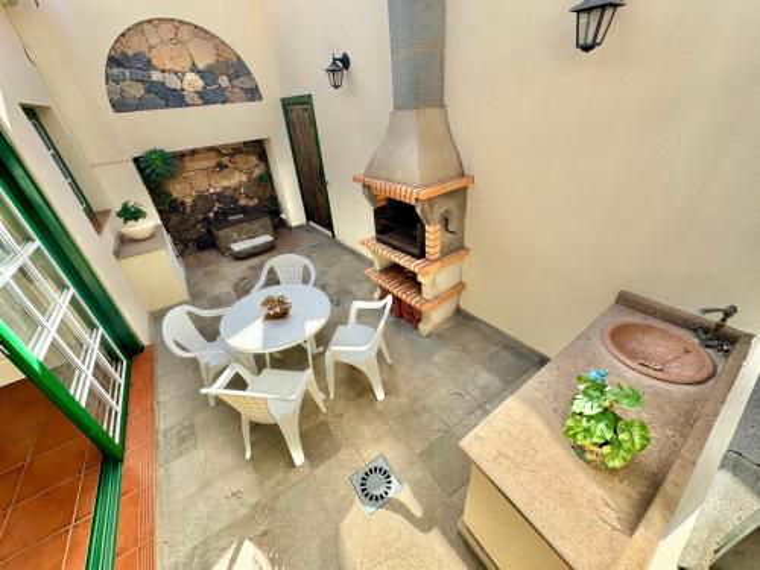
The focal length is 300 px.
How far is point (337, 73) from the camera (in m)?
3.16
